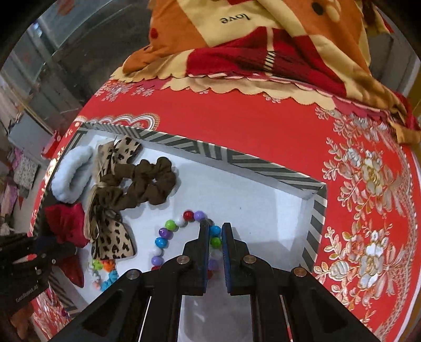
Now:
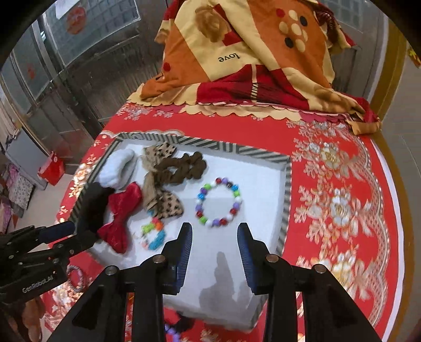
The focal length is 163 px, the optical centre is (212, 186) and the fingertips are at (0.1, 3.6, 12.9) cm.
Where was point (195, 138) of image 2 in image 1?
[160, 133]
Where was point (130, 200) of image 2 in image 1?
[73, 226]
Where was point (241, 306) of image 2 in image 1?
out of view
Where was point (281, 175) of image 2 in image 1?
[303, 211]
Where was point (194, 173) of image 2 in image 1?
[150, 197]
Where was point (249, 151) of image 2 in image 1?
[249, 163]
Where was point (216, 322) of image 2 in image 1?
out of view
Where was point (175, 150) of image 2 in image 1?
[138, 148]
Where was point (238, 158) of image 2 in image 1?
[232, 172]
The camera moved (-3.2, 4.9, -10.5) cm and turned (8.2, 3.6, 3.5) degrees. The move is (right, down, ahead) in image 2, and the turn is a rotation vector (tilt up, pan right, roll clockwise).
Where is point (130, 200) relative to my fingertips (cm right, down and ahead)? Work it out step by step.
Match in image 1: (73, 226)
Lens distortion: too large to triangulate
Estimated depth: about 20.9 cm
Right of the camera: about -11.7 cm
Down from the camera: about 2.0 cm
Offset = (right, down, depth) - fingertips = (-11.7, 2.0, 20.9) - (0.1, 3.6, 12.9) = (-11.8, -1.6, 8.0) cm
Between the fingers? no
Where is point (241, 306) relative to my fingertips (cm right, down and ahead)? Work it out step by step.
Match in image 1: out of view, so can't triangulate
Estimated depth: about 15.3 cm
Right of the camera: about 3.5 cm
Down from the camera: about 14.2 cm
Offset = (right, down, depth) - fingertips = (3.5, 14.2, 15.3) - (0.1, 3.6, 12.9) = (3.4, 10.6, 2.4) cm
Between the fingers? no
